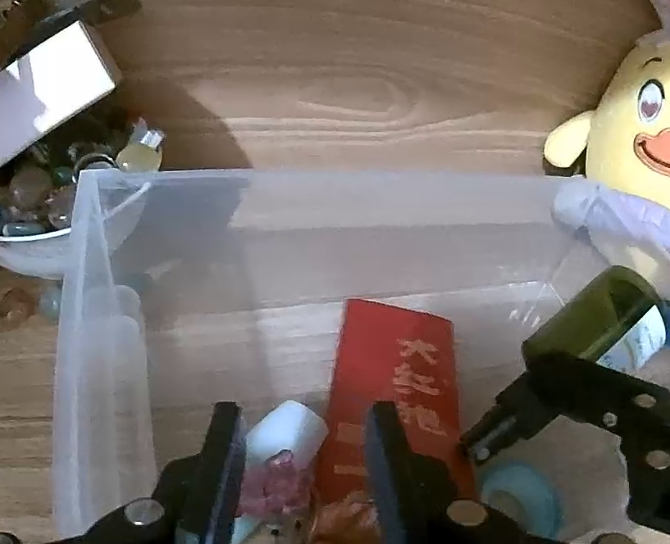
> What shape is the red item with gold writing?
It is a long, flat rectangle.
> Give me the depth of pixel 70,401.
Approximately 10.2 centimetres.
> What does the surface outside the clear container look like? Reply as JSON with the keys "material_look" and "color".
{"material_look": "wood grain", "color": "light brown"}
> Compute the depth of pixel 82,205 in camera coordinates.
Approximately 15.1 centimetres.
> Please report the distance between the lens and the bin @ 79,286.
Approximately 12.7 centimetres.
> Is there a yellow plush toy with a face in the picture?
Yes, a yellow plush toy with a face is in the top right corner.
